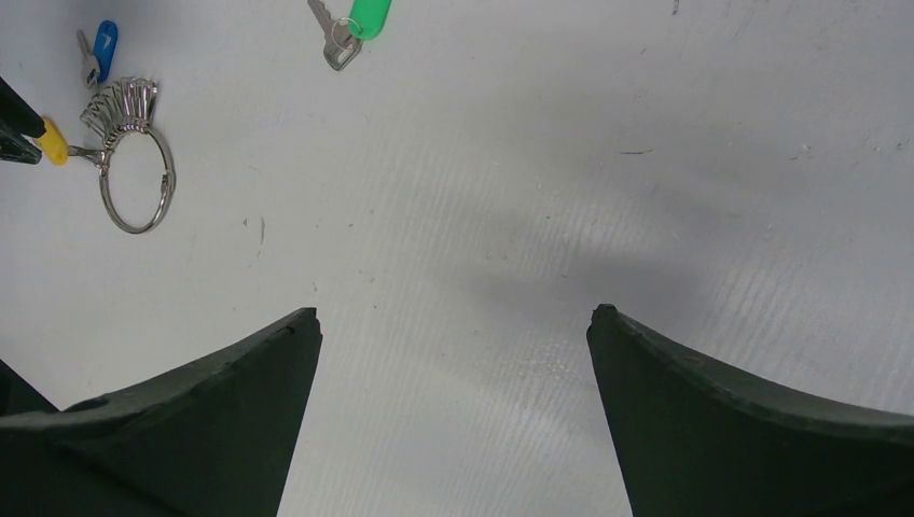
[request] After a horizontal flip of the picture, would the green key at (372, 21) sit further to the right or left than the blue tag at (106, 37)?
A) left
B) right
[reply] A) left
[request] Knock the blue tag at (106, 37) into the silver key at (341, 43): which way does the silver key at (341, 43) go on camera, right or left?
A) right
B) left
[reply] A) right
